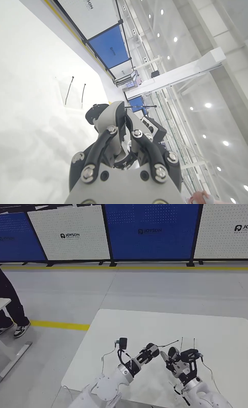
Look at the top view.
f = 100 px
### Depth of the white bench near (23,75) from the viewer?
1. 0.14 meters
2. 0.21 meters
2

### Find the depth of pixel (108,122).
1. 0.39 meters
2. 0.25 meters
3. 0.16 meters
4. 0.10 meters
4

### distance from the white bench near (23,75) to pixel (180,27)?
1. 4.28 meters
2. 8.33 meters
1

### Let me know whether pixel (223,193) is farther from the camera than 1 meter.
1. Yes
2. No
1

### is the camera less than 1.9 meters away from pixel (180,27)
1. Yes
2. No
2

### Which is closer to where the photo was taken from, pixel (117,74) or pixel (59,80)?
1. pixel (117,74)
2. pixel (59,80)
2

